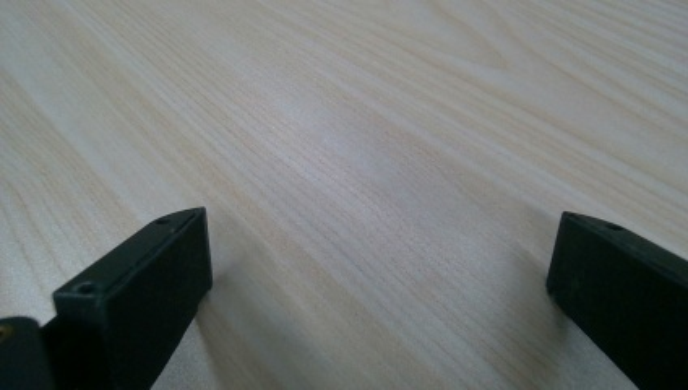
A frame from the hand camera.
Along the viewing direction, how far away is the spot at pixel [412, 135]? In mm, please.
121 mm
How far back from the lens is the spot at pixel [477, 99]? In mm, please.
128 mm
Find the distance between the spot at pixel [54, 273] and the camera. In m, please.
0.099 m
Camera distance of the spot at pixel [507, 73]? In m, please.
0.134 m
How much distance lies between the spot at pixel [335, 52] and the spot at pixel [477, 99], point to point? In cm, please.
5.7 cm
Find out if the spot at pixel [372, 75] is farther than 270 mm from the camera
no
